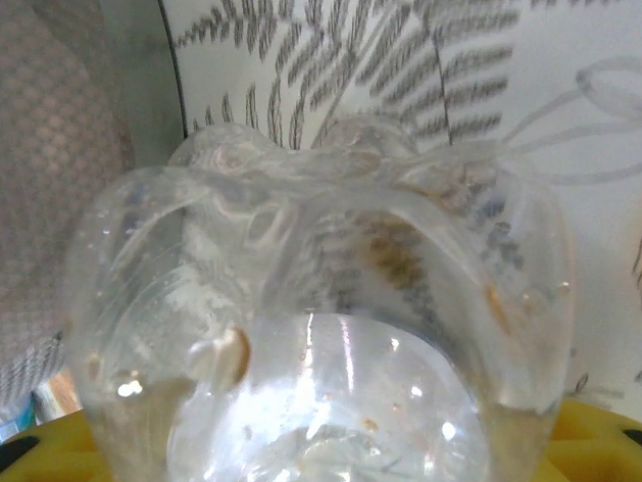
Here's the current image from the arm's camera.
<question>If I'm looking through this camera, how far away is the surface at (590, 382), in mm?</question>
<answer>73mm</answer>
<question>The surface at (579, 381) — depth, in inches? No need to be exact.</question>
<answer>3in</answer>
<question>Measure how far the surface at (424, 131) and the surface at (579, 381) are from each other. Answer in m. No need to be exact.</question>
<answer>0.06m</answer>
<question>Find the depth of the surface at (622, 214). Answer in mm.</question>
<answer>62mm</answer>
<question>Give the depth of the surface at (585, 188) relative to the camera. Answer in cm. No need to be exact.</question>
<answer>6cm</answer>
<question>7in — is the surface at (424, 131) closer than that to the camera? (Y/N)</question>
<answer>Y</answer>
